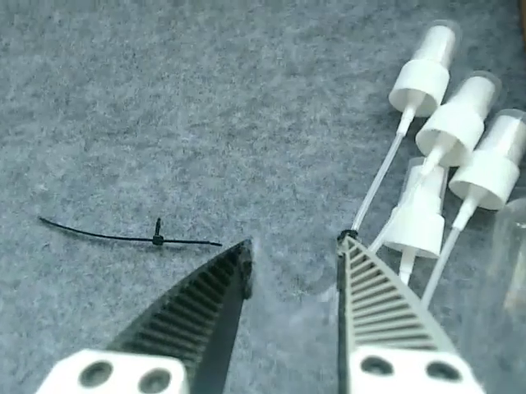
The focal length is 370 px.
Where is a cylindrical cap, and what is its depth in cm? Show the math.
Pixel: (437, 47)
Edges: (424, 36), (455, 49)
Size in the image = √((455 − 424)² + (49 − 36)²) = 34 px
True size ≈ 1.6 cm
Depth = focal length × true size / size in the image = 370 × 1.6 / 34 = 17.4 cm
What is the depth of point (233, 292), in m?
0.115
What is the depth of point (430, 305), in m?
0.167
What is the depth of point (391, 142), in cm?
18.4
